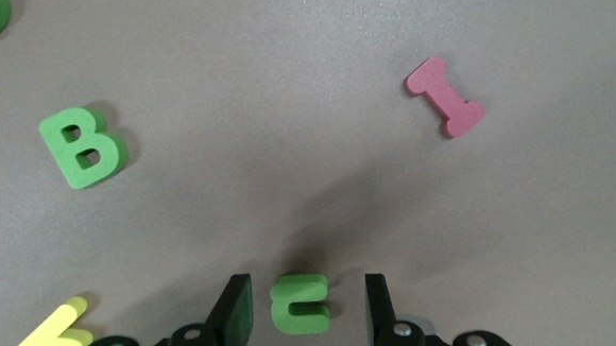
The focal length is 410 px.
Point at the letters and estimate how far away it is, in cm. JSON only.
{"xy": [83, 149], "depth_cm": 16.3}
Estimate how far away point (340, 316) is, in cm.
18.0
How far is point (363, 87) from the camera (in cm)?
16.8
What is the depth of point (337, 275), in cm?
17.7
